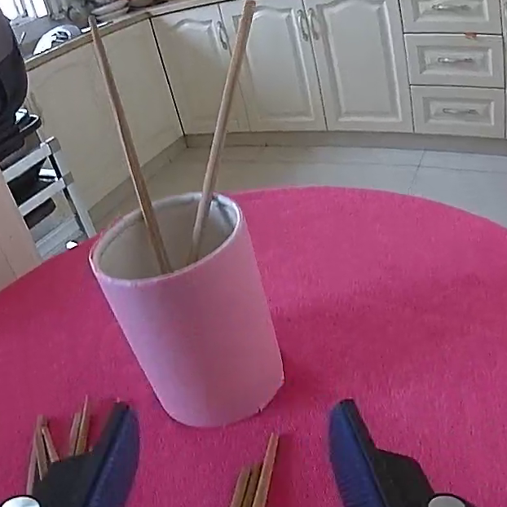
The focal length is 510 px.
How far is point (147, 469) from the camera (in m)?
0.27
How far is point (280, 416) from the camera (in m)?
0.28
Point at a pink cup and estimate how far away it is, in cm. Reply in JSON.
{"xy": [191, 319], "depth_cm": 23.6}
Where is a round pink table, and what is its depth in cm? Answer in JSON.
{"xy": [476, 355], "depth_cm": 27.4}
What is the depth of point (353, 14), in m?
1.82
